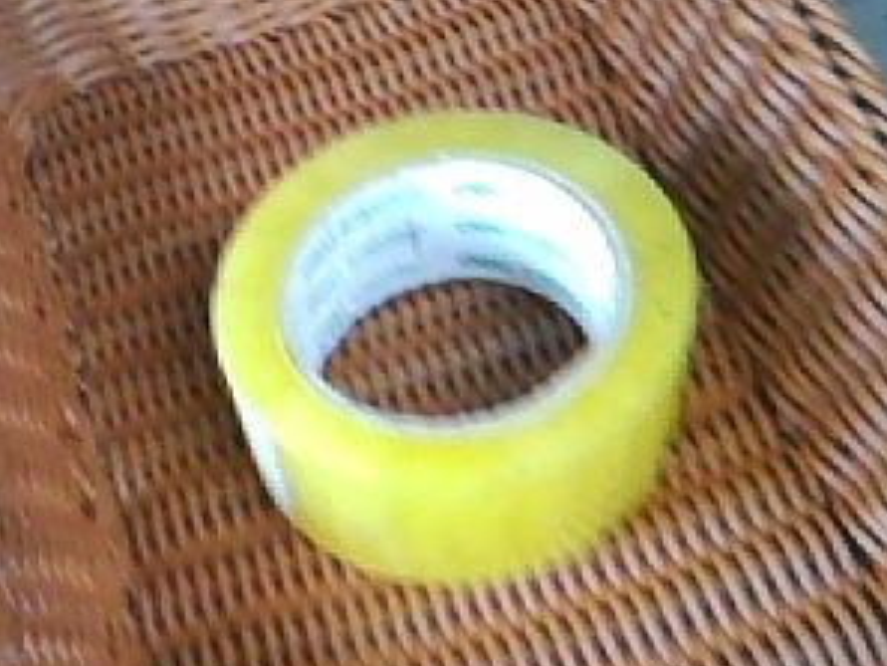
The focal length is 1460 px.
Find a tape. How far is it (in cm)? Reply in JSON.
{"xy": [419, 201], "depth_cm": 36.6}
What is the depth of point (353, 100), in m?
0.434
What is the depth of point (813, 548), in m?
0.339
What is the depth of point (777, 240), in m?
0.359
